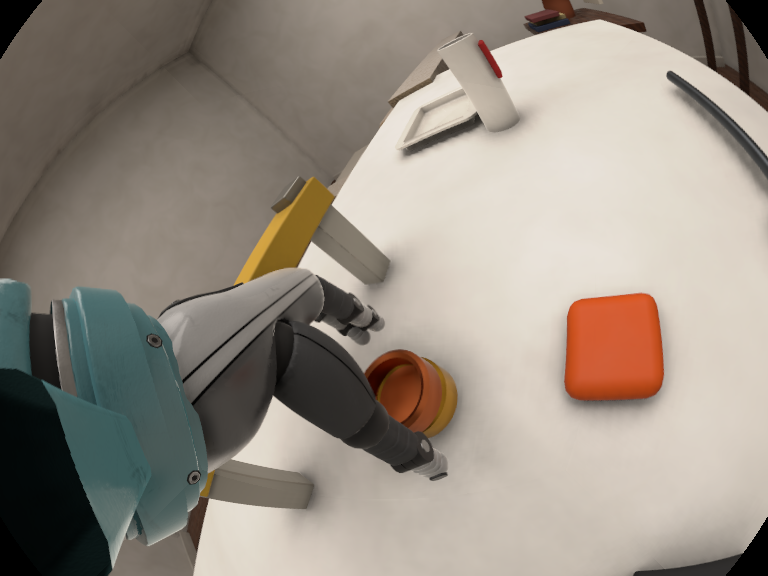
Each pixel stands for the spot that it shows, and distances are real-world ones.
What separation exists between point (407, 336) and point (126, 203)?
3.196m

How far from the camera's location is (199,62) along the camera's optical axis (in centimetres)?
215.3

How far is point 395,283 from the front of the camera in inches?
11.04

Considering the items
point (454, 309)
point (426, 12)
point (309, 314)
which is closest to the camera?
point (309, 314)

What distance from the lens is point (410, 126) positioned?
47.7 centimetres

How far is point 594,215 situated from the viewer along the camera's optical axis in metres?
0.166

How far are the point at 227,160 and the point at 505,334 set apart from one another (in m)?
3.559

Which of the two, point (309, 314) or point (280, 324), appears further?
point (309, 314)

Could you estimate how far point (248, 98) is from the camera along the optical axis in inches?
108.29

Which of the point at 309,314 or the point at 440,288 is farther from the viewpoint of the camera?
the point at 440,288

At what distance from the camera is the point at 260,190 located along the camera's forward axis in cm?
300.0

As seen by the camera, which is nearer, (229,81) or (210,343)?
(210,343)

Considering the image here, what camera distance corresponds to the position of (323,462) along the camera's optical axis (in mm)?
208

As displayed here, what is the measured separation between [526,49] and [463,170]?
583mm

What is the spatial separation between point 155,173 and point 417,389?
3.355 m

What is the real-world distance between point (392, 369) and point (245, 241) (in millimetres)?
3160

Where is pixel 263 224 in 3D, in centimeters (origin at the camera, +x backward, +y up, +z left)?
(-302.2, 78.0, 148.1)

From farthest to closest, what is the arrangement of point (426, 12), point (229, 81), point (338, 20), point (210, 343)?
1. point (229, 81)
2. point (338, 20)
3. point (426, 12)
4. point (210, 343)

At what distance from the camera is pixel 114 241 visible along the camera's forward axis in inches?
65.93

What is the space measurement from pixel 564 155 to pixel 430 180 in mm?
185

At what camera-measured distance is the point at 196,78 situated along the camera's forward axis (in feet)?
7.145

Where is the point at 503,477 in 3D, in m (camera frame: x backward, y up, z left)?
(-0.121, -0.112, -0.071)

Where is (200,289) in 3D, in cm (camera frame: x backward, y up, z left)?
(-239.8, -1.6, 194.5)
